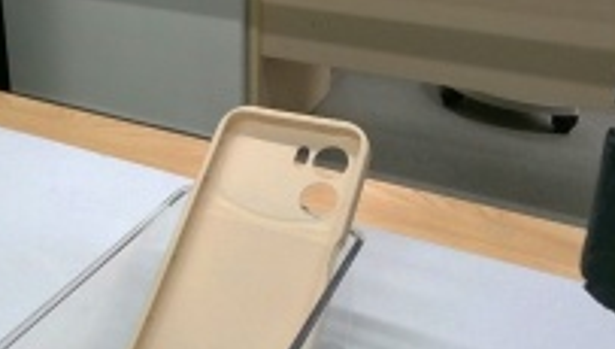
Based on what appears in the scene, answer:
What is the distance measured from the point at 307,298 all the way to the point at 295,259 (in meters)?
0.020

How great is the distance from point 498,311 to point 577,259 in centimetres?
11.0

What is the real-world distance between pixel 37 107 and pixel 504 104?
1.678m

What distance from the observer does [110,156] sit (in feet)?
1.840

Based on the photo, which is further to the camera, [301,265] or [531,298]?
[531,298]

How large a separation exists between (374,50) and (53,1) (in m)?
0.920

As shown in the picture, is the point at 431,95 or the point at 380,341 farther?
the point at 431,95

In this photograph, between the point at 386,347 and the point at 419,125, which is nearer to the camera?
the point at 386,347

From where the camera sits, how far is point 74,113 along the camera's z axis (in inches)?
24.84

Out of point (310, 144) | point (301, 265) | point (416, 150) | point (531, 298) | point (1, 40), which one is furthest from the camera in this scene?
point (416, 150)

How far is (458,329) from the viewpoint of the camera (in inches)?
14.61

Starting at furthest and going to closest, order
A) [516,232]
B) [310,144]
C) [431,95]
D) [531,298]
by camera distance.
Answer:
[431,95] → [516,232] → [531,298] → [310,144]

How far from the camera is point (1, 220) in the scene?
431 mm

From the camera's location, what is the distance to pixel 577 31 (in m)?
1.338

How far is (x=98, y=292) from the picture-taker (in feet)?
0.957

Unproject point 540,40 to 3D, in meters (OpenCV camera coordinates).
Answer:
(0.464, -0.271, 1.372)

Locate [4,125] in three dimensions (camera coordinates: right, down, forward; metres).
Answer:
(-0.291, -0.046, 0.601)

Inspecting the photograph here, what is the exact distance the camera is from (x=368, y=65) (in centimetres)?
153.8

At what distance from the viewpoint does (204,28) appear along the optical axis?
1.614m

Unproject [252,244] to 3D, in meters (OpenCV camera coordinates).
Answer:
(-0.027, 0.033, 0.320)

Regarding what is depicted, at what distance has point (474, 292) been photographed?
39.8 centimetres

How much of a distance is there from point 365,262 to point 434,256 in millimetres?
44

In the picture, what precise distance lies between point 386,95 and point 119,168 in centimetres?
180.3
